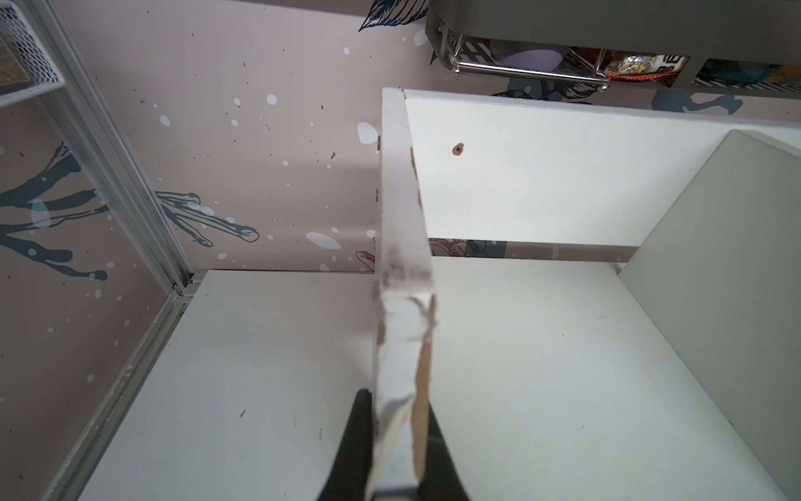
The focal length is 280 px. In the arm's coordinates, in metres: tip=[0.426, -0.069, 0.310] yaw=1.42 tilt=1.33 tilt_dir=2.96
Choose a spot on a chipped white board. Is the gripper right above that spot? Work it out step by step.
Chipped white board: pixel (563, 173)
Where the gripper would land: (396, 404)
Error right in the image ~ 0.091 m
Error up in the image ~ 0.104 m
Image right, in the arm's axes = (cos(yaw), sin(yaw)) = (cos(1.42), sin(1.42)) = (0.150, 0.989)
Image up, in the arm's axes = (-sin(yaw), cos(yaw)) = (-0.989, 0.150)
Move = error right * image right + error up * image up = 0.091 * (0.150, 0.989) + 0.104 * (-0.989, 0.150) = (-0.089, 0.106) m
Target = tip + move = (0.426, -0.069) + (-0.089, 0.106) = (0.337, 0.037) m
Length of the move = sqrt((-0.089)**2 + 0.106**2) = 0.138 m
Lined up (within 0.02 m)? 0.138 >= 0.02, so no
